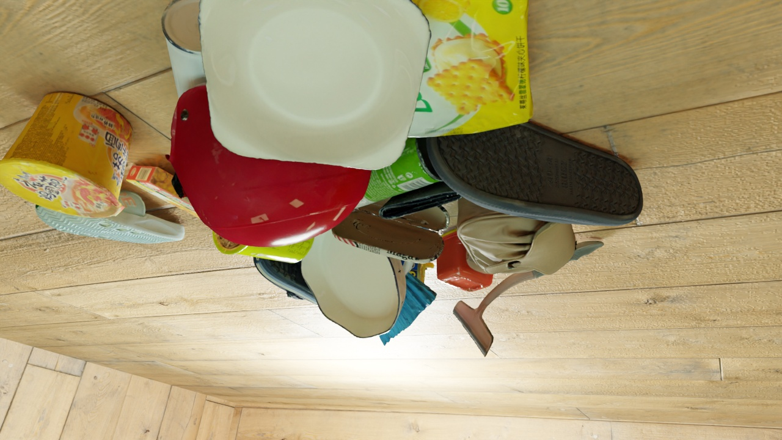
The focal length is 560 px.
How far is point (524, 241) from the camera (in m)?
0.707
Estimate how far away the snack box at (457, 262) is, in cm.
88.3
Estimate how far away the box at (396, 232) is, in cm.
76.7
